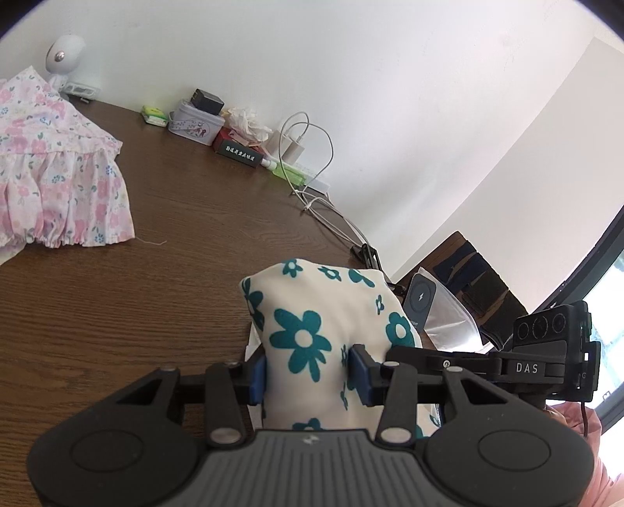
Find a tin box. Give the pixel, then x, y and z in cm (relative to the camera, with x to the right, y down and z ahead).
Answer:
(195, 122), at (-23.0, -31.7, 47.9)

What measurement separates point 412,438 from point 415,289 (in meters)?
0.39

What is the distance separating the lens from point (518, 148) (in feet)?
3.26

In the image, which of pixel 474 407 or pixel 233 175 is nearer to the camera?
pixel 474 407

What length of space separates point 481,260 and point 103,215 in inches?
40.66

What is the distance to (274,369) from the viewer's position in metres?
0.12

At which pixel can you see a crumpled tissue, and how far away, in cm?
(247, 121), 53.0 cm

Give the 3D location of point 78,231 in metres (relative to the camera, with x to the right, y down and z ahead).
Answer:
(-0.202, -0.045, 0.189)

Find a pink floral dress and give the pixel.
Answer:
(54,168)

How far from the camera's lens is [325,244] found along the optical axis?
526 millimetres

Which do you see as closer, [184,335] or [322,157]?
[184,335]

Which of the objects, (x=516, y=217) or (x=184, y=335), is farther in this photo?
(x=516, y=217)

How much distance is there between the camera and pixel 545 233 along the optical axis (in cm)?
92.7

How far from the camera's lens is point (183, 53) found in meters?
0.41

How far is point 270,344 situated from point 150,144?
1.466 feet

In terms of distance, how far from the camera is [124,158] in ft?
1.04

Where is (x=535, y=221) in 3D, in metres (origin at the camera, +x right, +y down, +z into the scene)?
(0.964, -0.266, 0.958)

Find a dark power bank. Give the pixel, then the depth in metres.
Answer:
[421, 300], 0.430 metres

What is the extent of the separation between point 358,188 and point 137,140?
0.69m

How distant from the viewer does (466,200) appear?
1.19 m

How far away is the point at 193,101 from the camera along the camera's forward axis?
1.571ft
